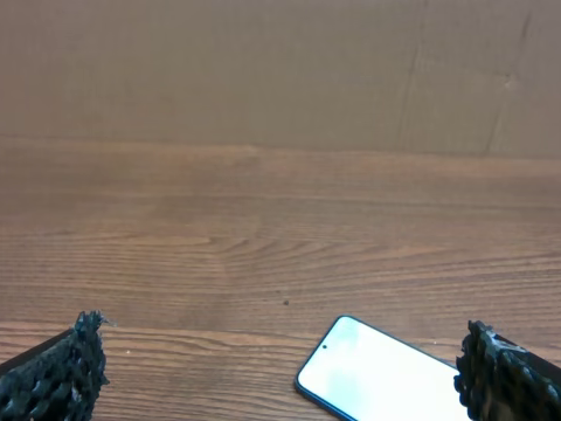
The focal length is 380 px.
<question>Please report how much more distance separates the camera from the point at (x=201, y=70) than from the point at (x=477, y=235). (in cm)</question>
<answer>About 14.8 cm.</answer>
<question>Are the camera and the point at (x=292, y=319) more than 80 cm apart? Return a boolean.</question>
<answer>False</answer>
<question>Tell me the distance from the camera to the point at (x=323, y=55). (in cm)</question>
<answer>About 54.4 cm.</answer>
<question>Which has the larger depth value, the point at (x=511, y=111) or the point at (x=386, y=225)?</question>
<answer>The point at (x=511, y=111).</answer>
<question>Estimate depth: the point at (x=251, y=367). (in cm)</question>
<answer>About 27.1 cm.</answer>
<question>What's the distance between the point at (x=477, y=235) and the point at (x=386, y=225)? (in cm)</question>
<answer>About 9.9 cm.</answer>
